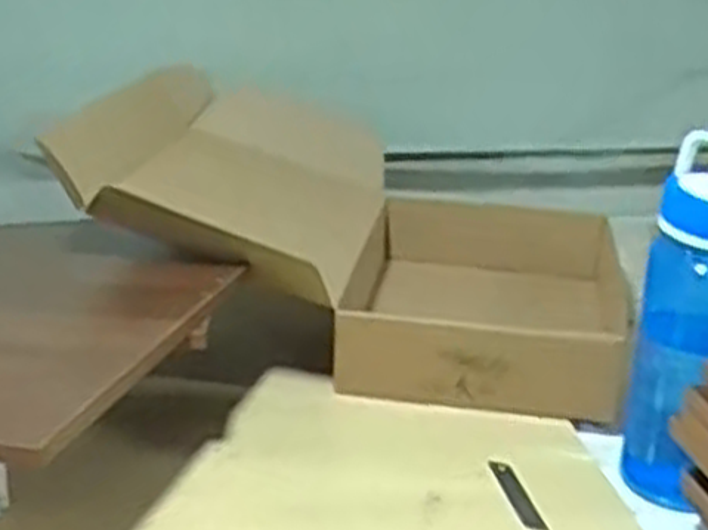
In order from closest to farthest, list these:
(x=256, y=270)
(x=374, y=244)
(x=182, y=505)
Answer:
(x=182, y=505)
(x=256, y=270)
(x=374, y=244)

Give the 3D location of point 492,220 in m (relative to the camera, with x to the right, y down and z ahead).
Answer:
(0.166, -0.053, 1.346)

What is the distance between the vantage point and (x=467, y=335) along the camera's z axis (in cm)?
100.0

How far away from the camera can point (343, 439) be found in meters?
0.976

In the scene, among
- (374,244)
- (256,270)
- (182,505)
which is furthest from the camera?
(374,244)

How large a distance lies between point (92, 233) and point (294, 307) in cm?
21.5

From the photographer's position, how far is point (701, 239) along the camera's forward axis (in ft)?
2.862

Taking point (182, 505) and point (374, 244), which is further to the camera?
point (374, 244)

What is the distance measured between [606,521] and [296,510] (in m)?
0.239

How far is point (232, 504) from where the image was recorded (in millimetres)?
863

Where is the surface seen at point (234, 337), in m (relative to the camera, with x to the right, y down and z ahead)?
(-0.108, 0.065, 1.001)

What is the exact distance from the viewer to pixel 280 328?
1026mm

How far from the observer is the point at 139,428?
955mm

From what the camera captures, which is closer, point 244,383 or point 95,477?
point 95,477

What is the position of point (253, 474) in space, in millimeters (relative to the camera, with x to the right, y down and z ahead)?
(-82, 171, 906)

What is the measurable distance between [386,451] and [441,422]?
0.075 m

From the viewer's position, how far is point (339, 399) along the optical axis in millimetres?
1032

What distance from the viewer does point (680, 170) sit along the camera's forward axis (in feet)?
2.885

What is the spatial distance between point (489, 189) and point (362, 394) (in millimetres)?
618

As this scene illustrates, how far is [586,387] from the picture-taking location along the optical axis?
1058 mm

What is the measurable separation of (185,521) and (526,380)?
36.2cm

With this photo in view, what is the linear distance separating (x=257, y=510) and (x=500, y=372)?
0.285 metres

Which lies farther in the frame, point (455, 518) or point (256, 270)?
point (256, 270)
